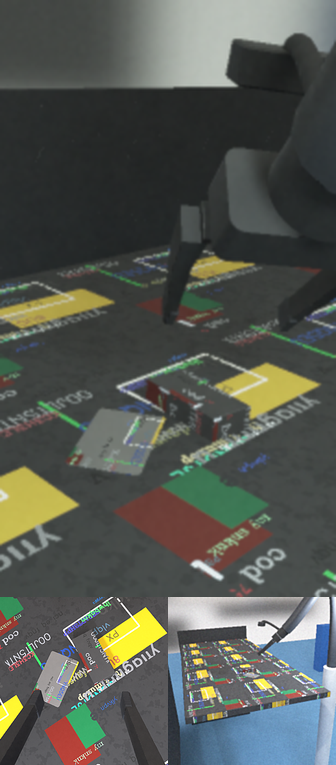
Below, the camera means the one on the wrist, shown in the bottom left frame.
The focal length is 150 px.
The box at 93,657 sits 24.3 centimetres from the camera.
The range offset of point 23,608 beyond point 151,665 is 4.8 centimetres.
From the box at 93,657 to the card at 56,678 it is 7.6 centimetres.
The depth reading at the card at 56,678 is 26.8 centimetres.
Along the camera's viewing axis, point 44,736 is 25.8 centimetres out.
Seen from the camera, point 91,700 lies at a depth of 25.5 centimetres.
